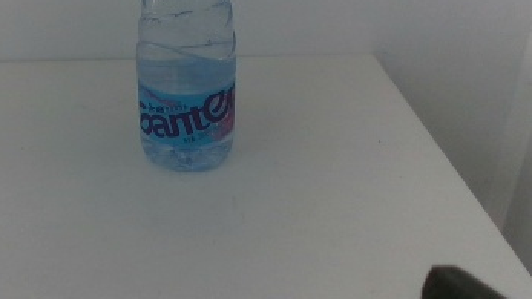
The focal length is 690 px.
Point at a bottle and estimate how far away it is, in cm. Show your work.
Pixel: (187, 40)
Endpoints: (138, 39), (235, 39)
Size in pixels = 235 - 138 = 97 px
Actual size: about 6.0 cm
Distance = focal length * actual size / size in pixels = 690 * 6.0 / 97 = 42.7 cm
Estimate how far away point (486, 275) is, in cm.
37.0
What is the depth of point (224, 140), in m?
0.459
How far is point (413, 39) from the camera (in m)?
0.632
